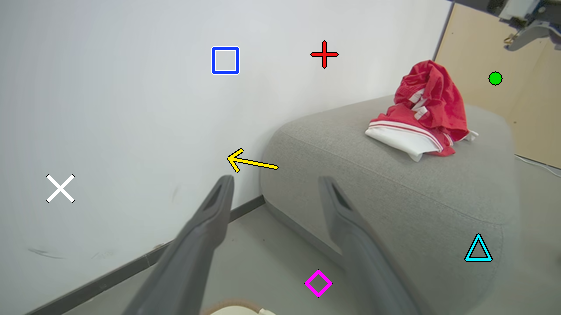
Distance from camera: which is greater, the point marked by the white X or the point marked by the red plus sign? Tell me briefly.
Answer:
Looks like the point marked by the red plus sign.
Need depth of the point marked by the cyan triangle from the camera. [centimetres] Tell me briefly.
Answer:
The point marked by the cyan triangle sits about 31.6 centimetres away.
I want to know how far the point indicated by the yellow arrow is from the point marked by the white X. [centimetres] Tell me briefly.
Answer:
34.2 centimetres or so.
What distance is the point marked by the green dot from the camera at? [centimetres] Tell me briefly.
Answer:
It's 146.3 centimetres away.
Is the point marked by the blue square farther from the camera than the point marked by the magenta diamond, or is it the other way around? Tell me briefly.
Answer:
The point marked by the magenta diamond, by depth.
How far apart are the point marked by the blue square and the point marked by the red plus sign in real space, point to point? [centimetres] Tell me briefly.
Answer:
I'd say 35.9 centimetres.
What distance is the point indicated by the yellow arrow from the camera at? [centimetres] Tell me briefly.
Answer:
The camera is 59.2 centimetres from the point indicated by the yellow arrow.
